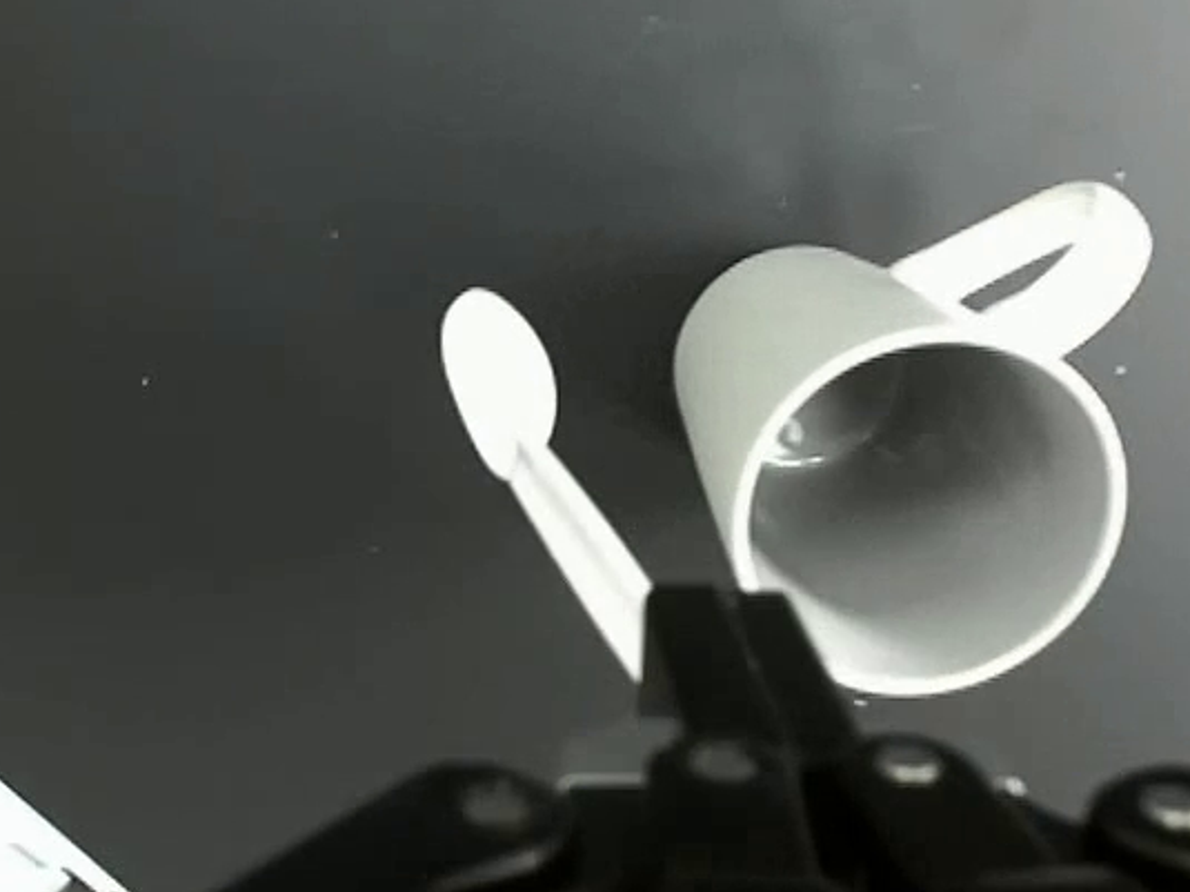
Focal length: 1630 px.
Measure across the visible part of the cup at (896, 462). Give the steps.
Actual size ≈ 8.5 cm
Endpoints: (713, 504), (1108, 415)
Size in the image = √((1108 - 713)² + (504 - 415)²) = 405 px
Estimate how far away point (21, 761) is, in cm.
51.1
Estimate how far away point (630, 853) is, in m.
0.124
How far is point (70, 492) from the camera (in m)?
0.480
